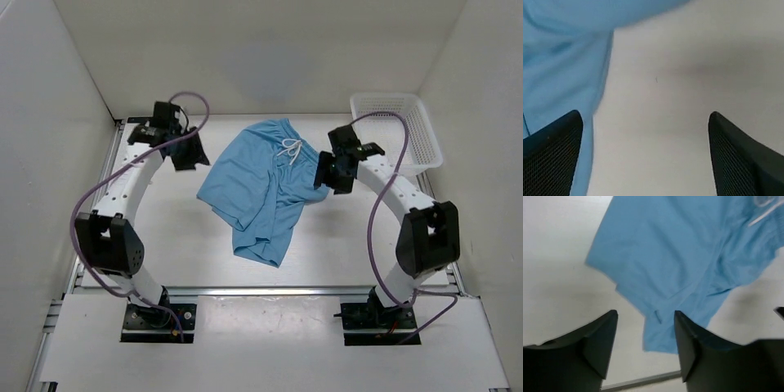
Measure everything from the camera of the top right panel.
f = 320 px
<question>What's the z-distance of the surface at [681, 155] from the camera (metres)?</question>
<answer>0.295 metres</answer>
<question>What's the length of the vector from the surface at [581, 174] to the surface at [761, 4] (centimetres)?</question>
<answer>23.4 centimetres</answer>
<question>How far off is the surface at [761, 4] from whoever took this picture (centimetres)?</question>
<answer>21.4 centimetres</answer>
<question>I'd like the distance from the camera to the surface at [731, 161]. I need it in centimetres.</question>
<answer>11.9 centimetres</answer>
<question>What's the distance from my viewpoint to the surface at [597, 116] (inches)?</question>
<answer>11.5 inches</answer>
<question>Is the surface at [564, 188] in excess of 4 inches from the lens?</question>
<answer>yes</answer>
